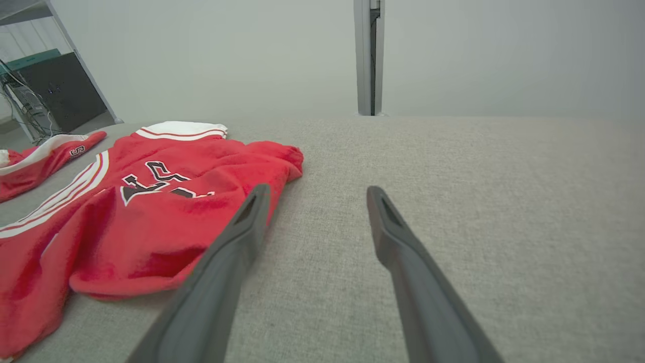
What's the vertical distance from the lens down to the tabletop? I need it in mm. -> The camera is at 155 mm.
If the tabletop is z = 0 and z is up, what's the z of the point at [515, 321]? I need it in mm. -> It's 0 mm up.
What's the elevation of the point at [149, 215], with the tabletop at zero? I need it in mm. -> It's 47 mm up.
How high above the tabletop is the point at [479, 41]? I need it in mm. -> Its height is 39 mm.
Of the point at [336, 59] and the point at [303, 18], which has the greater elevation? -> It's the point at [303, 18].
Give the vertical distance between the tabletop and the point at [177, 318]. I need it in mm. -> Its height is 103 mm.
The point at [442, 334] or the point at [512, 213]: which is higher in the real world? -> It's the point at [442, 334].
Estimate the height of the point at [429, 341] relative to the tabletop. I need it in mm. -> It's 88 mm up.
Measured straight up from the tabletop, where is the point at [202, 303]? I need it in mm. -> Its height is 102 mm.
